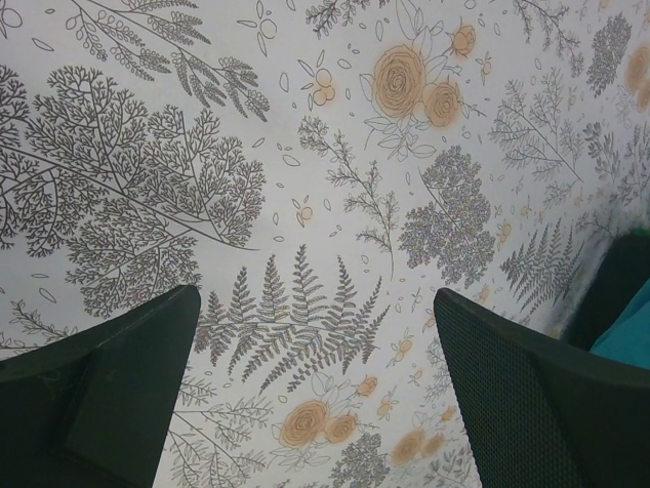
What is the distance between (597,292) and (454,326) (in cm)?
45.0

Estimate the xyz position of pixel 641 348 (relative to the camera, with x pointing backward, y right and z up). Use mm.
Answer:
(-400, 314, -103)

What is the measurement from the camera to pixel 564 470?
0.072 metres

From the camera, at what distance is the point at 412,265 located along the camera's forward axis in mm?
293

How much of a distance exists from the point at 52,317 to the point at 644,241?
0.566 metres

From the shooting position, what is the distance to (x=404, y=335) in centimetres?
31.7

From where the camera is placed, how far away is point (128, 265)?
184 millimetres

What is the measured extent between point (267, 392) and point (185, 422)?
53mm

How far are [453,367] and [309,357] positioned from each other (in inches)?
6.04

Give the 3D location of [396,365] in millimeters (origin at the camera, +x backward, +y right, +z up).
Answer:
(-324, 57, -98)

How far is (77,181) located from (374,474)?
343mm

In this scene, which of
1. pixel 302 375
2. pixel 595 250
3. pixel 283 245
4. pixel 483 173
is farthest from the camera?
pixel 595 250

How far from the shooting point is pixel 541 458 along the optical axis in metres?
0.078

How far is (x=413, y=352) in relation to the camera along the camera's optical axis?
13.02 inches

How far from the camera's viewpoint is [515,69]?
0.925 ft

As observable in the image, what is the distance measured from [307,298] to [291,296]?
1.1cm

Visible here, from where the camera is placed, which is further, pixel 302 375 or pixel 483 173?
pixel 483 173

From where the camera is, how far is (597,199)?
16.37 inches

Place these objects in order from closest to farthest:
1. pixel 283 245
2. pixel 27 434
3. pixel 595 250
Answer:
pixel 27 434
pixel 283 245
pixel 595 250

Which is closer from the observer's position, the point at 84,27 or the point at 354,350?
the point at 84,27

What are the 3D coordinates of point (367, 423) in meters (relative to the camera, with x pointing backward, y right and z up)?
(-0.330, 0.035, -0.149)

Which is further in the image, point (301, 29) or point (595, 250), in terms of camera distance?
point (595, 250)

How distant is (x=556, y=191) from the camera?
366 millimetres
